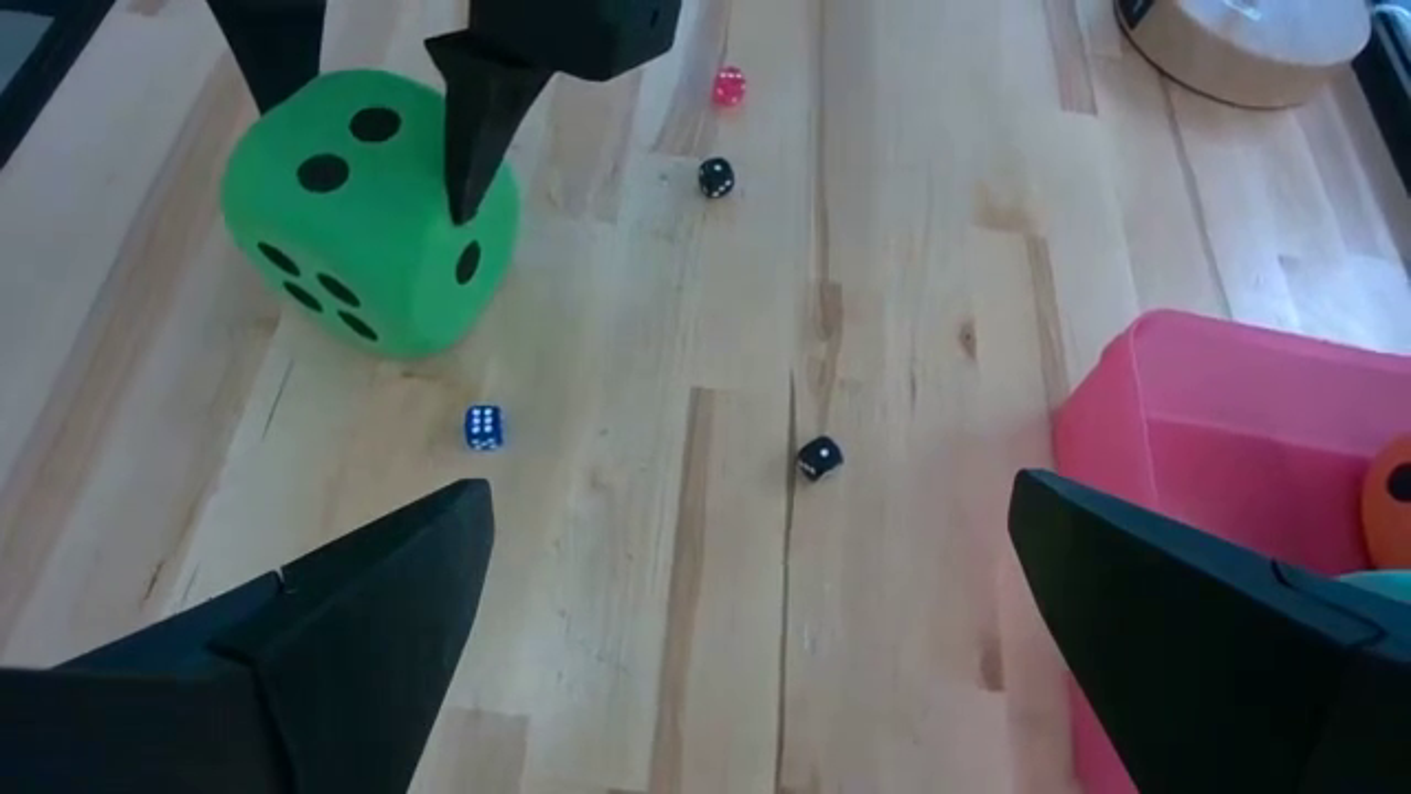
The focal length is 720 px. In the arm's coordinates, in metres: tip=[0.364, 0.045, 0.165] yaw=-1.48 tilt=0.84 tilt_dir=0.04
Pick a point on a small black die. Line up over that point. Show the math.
Small black die: pixel (821, 455)
Where the gripper would land: (701, 664)
Offset right in the picture ~ 0.048 m
Offset up in the picture ~ 0.079 m
Picture right, in the arm's axes = (cos(yaw), sin(yaw)) = (cos(-1.48), sin(-1.48)) = (0.091, -0.996)
Picture up, in the arm's axes = (-sin(yaw), cos(yaw)) = (0.996, 0.091)
Move = offset right * picture right + offset up * picture up = 0.048 * (0.091, -0.996) + 0.079 * (0.996, 0.091) = (0.083, -0.041) m
Goal = tip + move = (0.364, 0.045) + (0.083, -0.041) = (0.447, 0.004) m
Distance to move = sqrt(0.083**2 + (-0.041)**2) = 0.093 m
Already lined up (within 0.02 m)? 0.093 >= 0.02, so no
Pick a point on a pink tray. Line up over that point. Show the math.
Pink tray: pixel (1226, 420)
Where the gripper would land: (701, 664)
Offset right in the picture ~ 0.240 m
Offset up in the picture ~ 0.106 m
Picture right, in the arm's axes = (cos(yaw), sin(yaw)) = (cos(-1.48), sin(-1.48)) = (0.091, -0.996)
Picture up, in the arm's axes = (-sin(yaw), cos(yaw)) = (0.996, 0.091)
Move = offset right * picture right + offset up * picture up = 0.240 * (0.091, -0.996) + 0.106 * (0.996, 0.091) = (0.127, -0.229) m
Goal = tip + move = (0.364, 0.045) + (0.127, -0.229) = (0.491, -0.184) m
Distance to move = sqrt(0.127**2 + (-0.229)**2) = 0.262 m
Already lined up (within 0.02 m)? 0.262 >= 0.02, so no
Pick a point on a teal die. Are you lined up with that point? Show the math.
Teal die: pixel (349, 239)
Where the gripper would land: (701, 664)
Offset right in the picture ~ -0.122 m
Offset up in the picture ~ 0.121 m
Picture right, in the arm's axes = (cos(yaw), sin(yaw)) = (cos(-1.48), sin(-1.48)) = (0.091, -0.996)
Picture up, in the arm's axes = (-sin(yaw), cos(yaw)) = (0.996, 0.091)
Move = offset right * picture right + offset up * picture up = -0.122 * (0.091, -0.996) + 0.121 * (0.996, 0.091) = (0.109, 0.133) m
Goal = tip + move = (0.364, 0.045) + (0.109, 0.133) = (0.473, 0.178) m
Distance to move = sqrt(0.109**2 + 0.133**2) = 0.172 m
Lined up (within 0.02 m)? 0.172 >= 0.02, so no
